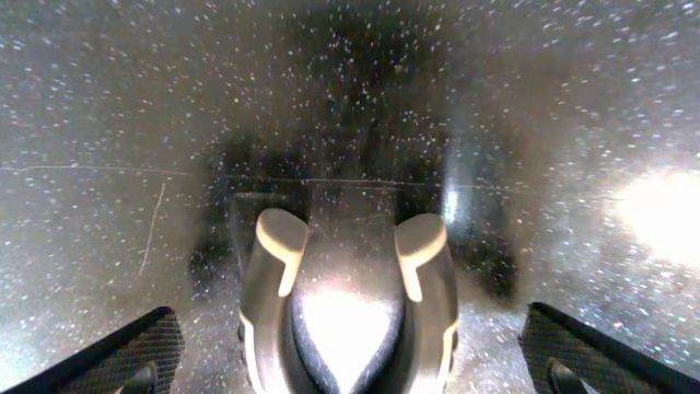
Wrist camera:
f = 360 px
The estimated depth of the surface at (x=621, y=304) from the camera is 0.104 metres.
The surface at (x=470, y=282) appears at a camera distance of 0.101 metres.
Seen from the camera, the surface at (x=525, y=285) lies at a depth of 0.101 metres.
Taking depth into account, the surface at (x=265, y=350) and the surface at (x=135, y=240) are 0.047 metres apart.
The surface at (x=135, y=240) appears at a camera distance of 0.097 metres.
